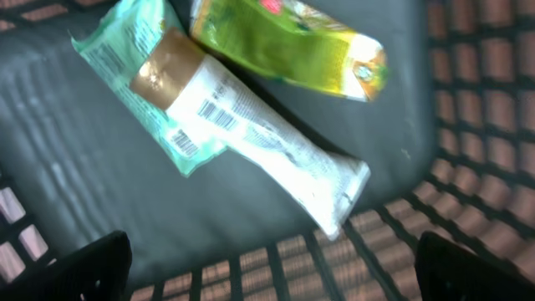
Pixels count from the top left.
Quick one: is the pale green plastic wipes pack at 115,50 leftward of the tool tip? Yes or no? Yes
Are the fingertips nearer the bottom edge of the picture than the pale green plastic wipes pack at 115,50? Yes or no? Yes
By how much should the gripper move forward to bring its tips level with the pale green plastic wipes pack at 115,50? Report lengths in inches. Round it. 6 inches
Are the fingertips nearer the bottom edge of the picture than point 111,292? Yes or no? No
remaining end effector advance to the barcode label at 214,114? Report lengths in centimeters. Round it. 9 centimeters
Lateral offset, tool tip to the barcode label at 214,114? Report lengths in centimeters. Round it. 3 centimeters to the left
